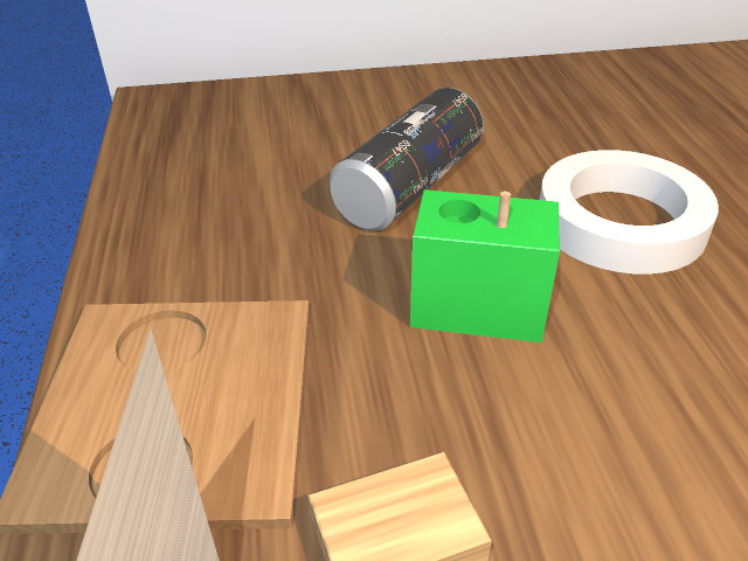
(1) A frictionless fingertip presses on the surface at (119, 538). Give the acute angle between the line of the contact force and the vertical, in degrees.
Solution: about 90°
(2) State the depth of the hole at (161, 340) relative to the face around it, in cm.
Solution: about 0.6 centimeters
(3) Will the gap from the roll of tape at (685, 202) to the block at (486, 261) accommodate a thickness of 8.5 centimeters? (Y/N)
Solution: N
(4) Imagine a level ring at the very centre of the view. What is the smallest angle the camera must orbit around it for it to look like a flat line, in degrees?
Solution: about 40°
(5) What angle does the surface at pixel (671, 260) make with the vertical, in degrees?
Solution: about 0°
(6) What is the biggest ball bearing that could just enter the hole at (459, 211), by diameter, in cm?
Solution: about 2.3 centimeters
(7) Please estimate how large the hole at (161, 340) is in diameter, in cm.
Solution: about 5.0 centimeters
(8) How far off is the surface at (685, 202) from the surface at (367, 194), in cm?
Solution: about 21.2 centimeters
